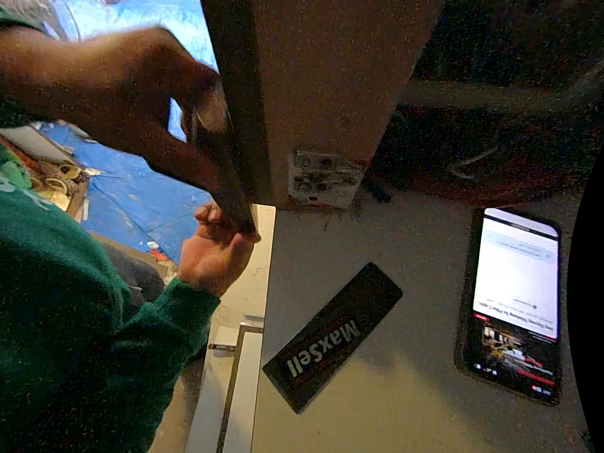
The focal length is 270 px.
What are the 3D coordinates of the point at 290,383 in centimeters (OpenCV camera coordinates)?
(-0.9, 12.5, 21.4)

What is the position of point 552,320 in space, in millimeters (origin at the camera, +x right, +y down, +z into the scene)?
(216, 81, 233)

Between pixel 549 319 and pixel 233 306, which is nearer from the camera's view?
pixel 549 319

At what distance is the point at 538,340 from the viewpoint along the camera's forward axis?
0.226 metres

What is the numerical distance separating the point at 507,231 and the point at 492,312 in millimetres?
85

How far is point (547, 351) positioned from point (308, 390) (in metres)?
0.200

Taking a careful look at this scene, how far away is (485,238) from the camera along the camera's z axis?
0.848ft

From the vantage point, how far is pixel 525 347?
8.81 inches

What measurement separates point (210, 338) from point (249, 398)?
20.0cm

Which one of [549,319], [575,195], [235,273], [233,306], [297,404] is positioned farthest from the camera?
[233,306]

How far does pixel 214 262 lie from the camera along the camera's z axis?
0.333 meters

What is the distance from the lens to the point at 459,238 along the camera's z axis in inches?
10.48

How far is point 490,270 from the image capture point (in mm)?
249

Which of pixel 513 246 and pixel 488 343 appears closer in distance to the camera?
pixel 488 343

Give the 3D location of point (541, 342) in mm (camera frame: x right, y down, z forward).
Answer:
(201, 97, 226)

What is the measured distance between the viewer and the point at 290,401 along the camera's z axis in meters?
0.209

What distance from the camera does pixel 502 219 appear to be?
26.8 cm

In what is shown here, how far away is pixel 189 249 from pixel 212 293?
2.65 inches

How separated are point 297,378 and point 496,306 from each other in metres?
0.182

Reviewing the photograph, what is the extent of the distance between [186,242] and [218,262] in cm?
6.8

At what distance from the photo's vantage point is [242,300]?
32.68 inches

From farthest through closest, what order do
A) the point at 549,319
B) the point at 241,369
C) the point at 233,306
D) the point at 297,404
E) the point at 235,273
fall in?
the point at 233,306 > the point at 241,369 > the point at 235,273 > the point at 549,319 > the point at 297,404

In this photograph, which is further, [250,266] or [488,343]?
[250,266]
